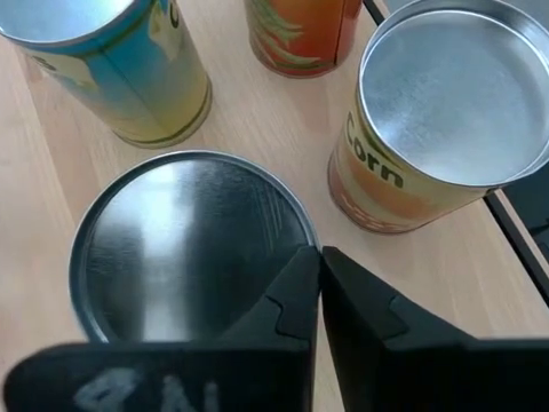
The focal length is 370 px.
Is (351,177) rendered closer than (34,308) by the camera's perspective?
Yes

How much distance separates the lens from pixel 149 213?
0.423 ft

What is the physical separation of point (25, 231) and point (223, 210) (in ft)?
0.658

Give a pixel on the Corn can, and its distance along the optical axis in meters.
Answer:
(453, 103), 0.114 meters

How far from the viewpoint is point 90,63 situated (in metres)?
0.142

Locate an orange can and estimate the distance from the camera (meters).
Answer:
[299,28], 0.181 meters

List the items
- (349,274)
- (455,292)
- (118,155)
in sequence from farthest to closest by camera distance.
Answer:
(118,155), (455,292), (349,274)

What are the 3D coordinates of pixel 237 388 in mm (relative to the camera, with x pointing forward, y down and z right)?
(34, 17, -3)

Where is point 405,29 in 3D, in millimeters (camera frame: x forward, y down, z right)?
(119, -58, 43)

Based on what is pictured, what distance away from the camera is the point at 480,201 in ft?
0.650

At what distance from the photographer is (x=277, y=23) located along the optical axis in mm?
182

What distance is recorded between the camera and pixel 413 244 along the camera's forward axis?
196 millimetres

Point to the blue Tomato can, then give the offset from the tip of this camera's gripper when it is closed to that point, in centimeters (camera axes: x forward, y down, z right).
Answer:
(190, 247), offset (2.0, -0.4, -4.4)

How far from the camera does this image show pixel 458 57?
4.61 inches

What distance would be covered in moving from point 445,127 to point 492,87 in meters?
0.021

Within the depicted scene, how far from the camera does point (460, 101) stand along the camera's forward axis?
0.115m

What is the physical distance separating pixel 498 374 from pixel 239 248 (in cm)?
10.2

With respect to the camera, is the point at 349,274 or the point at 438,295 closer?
the point at 349,274

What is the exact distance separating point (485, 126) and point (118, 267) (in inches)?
4.97

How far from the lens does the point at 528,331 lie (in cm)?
18.2
